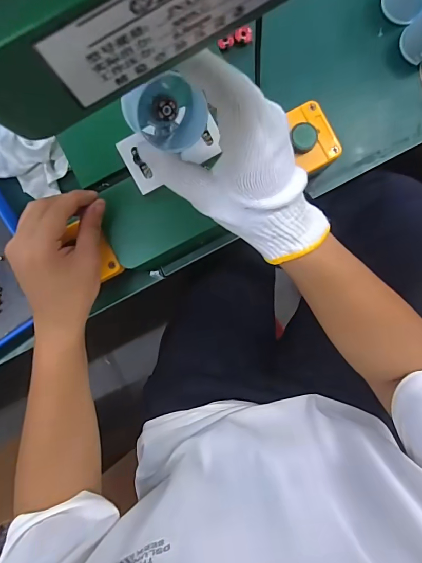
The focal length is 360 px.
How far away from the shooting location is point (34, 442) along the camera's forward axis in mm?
379

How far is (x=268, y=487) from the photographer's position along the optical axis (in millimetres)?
329

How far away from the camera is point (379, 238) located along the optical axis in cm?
43.8

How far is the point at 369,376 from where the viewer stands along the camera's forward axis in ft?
1.288

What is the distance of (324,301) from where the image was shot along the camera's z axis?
340 millimetres

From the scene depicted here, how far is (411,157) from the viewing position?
0.702 metres

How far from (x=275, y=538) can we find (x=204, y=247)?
0.285 m

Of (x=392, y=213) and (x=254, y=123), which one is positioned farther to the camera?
(x=392, y=213)

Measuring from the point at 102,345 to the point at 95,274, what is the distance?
36.87 inches

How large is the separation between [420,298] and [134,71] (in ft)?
1.481

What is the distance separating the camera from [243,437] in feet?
1.391

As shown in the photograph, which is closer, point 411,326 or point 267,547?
point 267,547

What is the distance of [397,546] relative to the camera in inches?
9.49

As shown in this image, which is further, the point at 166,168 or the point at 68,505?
the point at 68,505

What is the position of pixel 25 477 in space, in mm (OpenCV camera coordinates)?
(-190, 200, 382)

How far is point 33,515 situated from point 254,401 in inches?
11.05

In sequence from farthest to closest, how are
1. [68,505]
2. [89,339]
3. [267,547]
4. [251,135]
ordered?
[89,339] → [68,505] → [267,547] → [251,135]

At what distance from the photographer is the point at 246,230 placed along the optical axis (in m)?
0.282

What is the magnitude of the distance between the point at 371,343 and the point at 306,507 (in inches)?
6.38

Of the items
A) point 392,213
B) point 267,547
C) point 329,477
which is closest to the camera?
point 267,547

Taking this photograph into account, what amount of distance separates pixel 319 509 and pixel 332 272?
7.43 inches

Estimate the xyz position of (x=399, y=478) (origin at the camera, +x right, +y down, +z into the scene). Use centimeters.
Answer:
(15.3, 15.9, 29.7)

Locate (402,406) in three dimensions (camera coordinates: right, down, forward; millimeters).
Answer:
(179, 117, 340)
